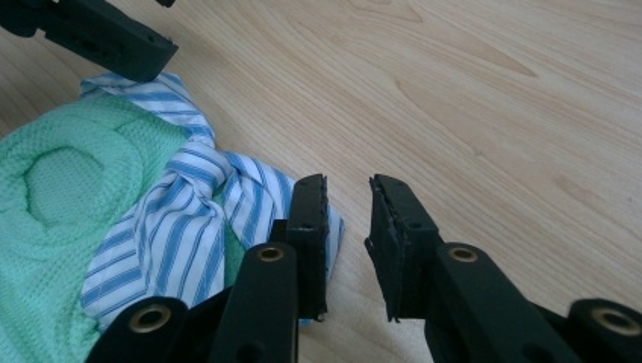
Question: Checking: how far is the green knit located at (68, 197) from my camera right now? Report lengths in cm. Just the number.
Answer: 15.3

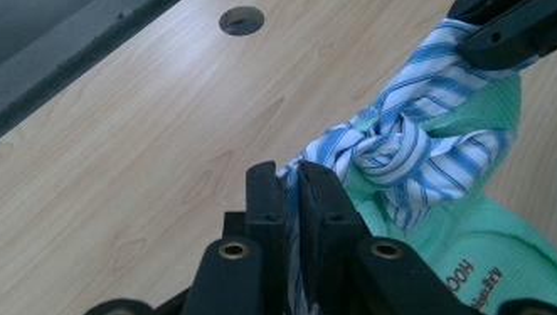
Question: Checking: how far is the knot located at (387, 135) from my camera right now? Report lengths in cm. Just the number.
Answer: 11.0

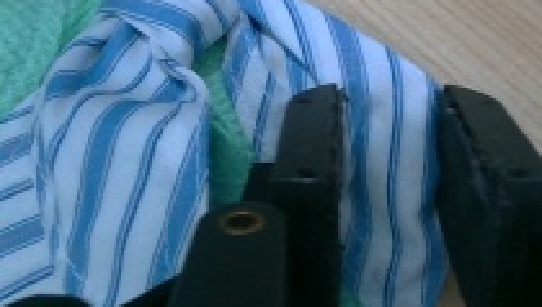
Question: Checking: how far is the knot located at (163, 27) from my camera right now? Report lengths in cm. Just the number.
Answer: 9.9

